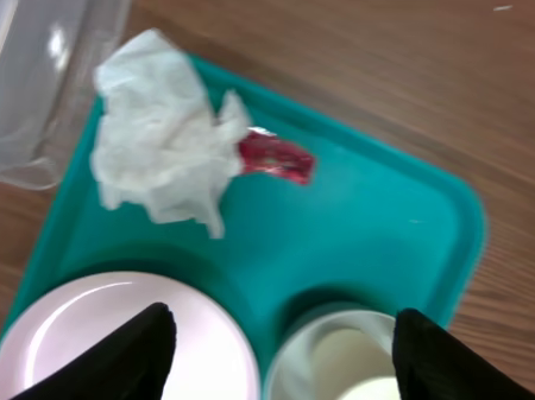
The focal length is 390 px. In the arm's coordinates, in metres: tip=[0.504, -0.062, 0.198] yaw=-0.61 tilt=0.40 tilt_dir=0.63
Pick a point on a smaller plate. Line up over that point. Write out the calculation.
Smaller plate: pixel (89, 305)
Going straight down, the gripper lands at: (248, 210)
Error right in the picture ≈ -0.115 m
Error up in the picture ≈ -0.068 m
Picture right, in the arm's axes = (cos(yaw), sin(yaw)) = (cos(-0.61), sin(-0.61)) = (0.820, -0.573)
Picture up, in the arm's axes = (-sin(yaw), cos(yaw)) = (0.573, 0.820)
Move = error right × picture right + error up × picture up = -0.115 × (0.820, -0.573) + (-0.068) × (0.573, 0.820) = (-0.133, 0.010) m
Goal = tip + move = (0.504, -0.062) + (-0.133, 0.010) = (0.371, -0.052) m
Distance to move = √((-0.133)² + 0.010²) = 0.133 m
Already lined up (within 0.02 m)? 0.133 ≥ 0.02, so no
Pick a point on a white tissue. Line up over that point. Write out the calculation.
White tissue: pixel (167, 162)
Going straight down, the gripper lands at: (248, 210)
Error right in the picture ≈ -0.055 m
Error up in the picture ≈ 0.036 m
Picture right, in the arm's axes = (cos(yaw), sin(yaw)) = (cos(-0.61), sin(-0.61)) = (0.820, -0.573)
Picture up, in the arm's axes = (-sin(yaw), cos(yaw)) = (0.573, 0.820)
Move = error right × picture right + error up × picture up = -0.055 × (0.820, -0.573) + 0.036 × (0.573, 0.820) = (-0.024, 0.061) m
Goal = tip + move = (0.504, -0.062) + (-0.024, 0.061) = (0.480, -0.001) m
Distance to move = √((-0.024)² + 0.061²) = 0.066 m
Already lined up (within 0.02 m)? 0.066 ≥ 0.02, so no
